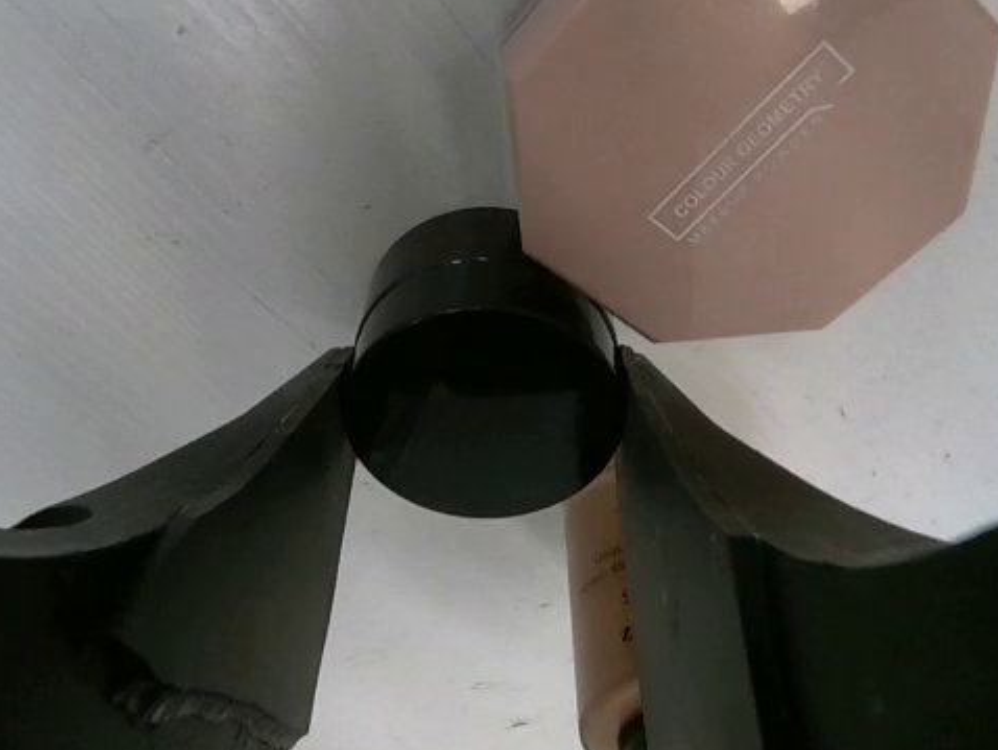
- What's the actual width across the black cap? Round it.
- 5 centimeters wide.
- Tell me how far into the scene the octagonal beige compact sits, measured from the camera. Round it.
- Approximately 11 centimeters.
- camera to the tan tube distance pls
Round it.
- Roughly 15 centimeters.
